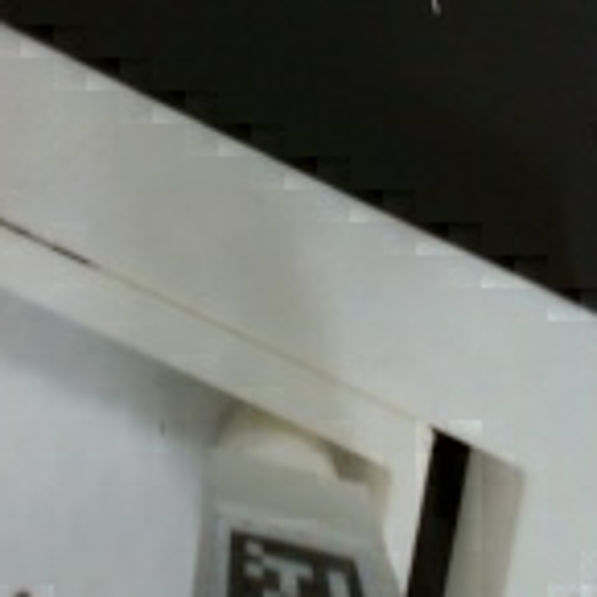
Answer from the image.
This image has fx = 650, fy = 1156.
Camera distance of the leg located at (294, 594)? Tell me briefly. Around 3.7 inches.
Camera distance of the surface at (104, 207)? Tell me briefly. Around 4.9 inches.
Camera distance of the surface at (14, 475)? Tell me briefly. Around 6.0 inches.
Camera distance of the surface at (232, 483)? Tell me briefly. Around 4.7 inches.
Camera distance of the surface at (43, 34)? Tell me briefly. Around 5.8 inches.
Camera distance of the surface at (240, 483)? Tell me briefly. Around 4.7 inches.
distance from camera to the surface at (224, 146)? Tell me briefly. It's roughly 4.9 inches from the lens.
